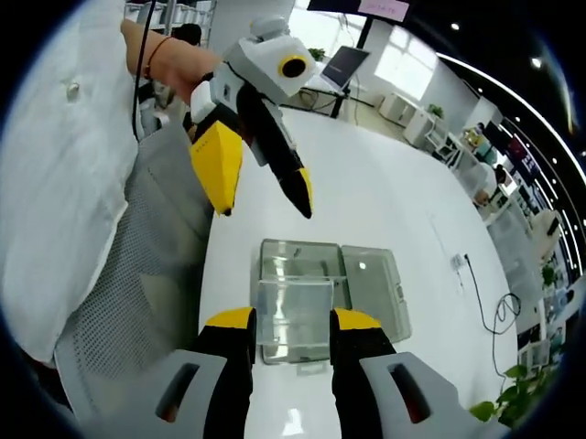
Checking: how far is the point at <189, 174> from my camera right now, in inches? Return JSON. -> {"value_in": 11.0}
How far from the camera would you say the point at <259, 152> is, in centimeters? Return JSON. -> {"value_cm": 19.7}
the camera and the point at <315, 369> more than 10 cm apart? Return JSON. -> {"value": true}
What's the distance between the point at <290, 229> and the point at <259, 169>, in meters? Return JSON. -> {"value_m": 0.164}
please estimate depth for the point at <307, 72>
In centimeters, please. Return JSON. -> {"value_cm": 14.4}
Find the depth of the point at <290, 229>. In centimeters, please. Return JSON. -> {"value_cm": 34.1}
